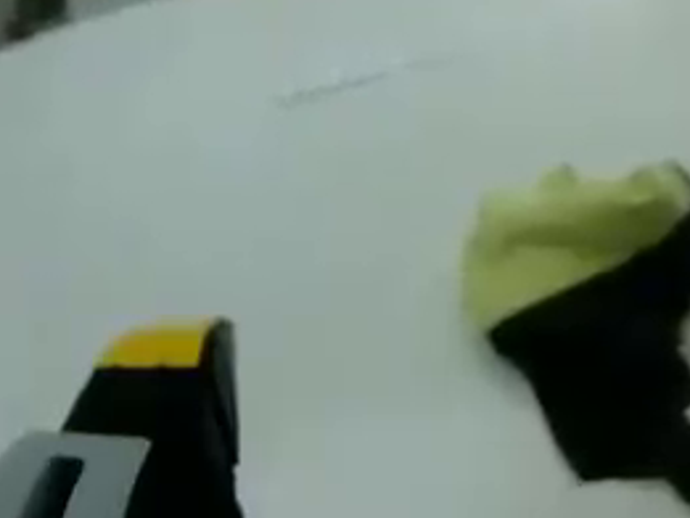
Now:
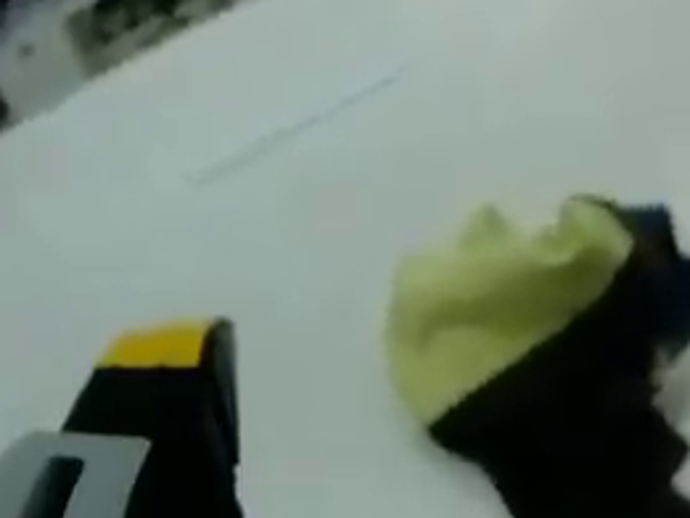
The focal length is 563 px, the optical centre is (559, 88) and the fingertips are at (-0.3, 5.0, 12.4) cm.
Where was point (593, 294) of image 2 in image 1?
[655, 237]
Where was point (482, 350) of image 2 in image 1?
[553, 268]
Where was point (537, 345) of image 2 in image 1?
[599, 272]
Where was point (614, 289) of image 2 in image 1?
[672, 237]
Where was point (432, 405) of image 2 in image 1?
[495, 312]
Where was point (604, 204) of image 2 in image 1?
[676, 169]
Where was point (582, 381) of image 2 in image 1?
[622, 317]
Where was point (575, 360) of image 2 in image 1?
[621, 296]
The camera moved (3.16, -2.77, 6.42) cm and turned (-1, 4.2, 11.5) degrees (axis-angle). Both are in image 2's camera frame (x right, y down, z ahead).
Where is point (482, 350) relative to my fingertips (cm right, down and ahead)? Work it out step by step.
Same point in image 1: (553, 268)
Lens distortion: too large to triangulate
Depth by eye: about 25.3 cm
Right of the camera: about -3.8 cm
Down from the camera: about 12.8 cm
From the fingertips = (right, down, depth) - fingertips = (-3.8, 12.8, 25.3) - (-0.3, 5.0, 12.4) = (-3.5, 7.8, 12.9) cm
Would the fingertips close on that exact spot? no
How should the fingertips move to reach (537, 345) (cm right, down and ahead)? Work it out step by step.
Same point in image 1: (599, 272)
Lens distortion: too large to triangulate
Depth by eye: about 25.1 cm
Right of the camera: about -1.0 cm
Down from the camera: about 12.4 cm
From the fingertips = (right, down, depth) - fingertips = (-1.0, 12.4, 25.1) - (-0.3, 5.0, 12.4) = (-0.7, 7.4, 12.7) cm
Would the fingertips close on that exact spot? no
